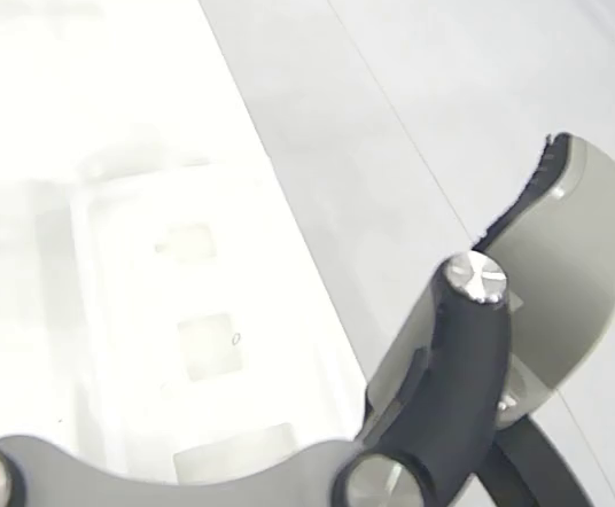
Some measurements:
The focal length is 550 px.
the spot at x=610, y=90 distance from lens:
173.6 cm.
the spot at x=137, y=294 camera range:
47.1 cm.
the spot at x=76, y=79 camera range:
54.8 cm.
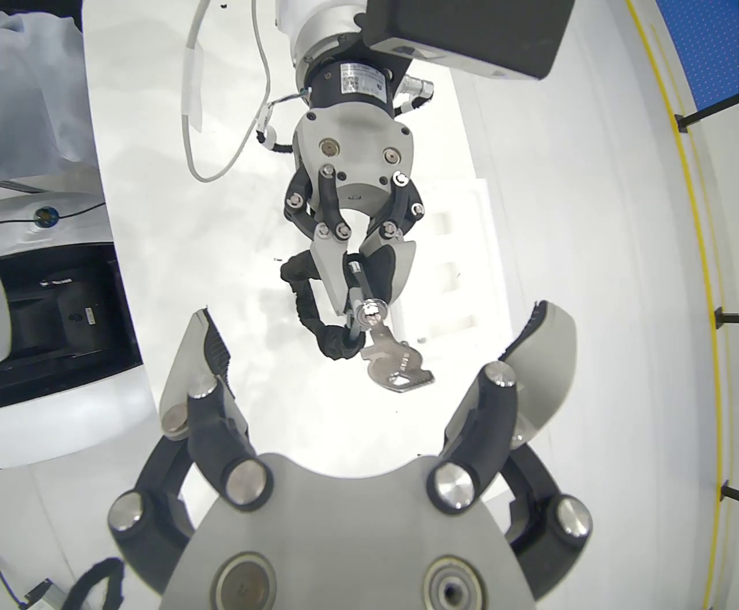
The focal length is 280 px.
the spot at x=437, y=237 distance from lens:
46.1 cm.
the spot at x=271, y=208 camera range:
42.1 cm.
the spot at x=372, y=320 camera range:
15.3 cm.
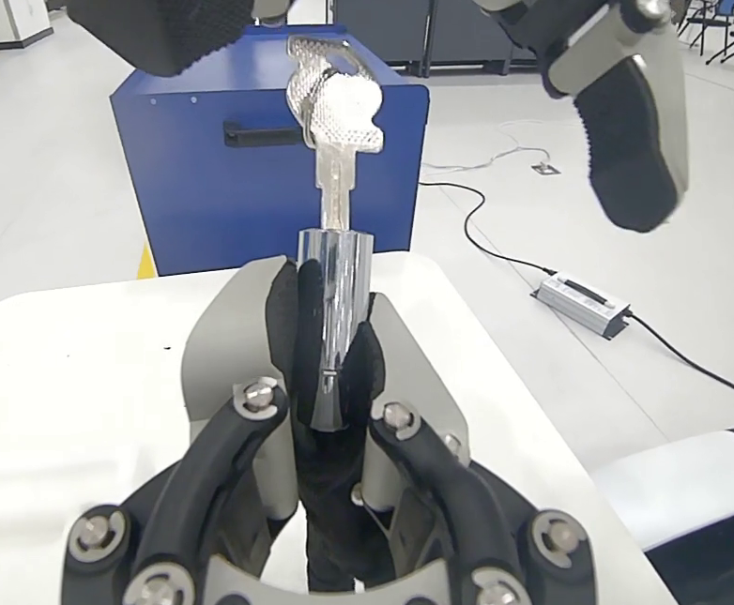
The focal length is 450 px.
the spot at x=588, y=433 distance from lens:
117.2 cm.
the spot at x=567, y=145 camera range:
285.1 cm.
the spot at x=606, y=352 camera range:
142.1 cm.
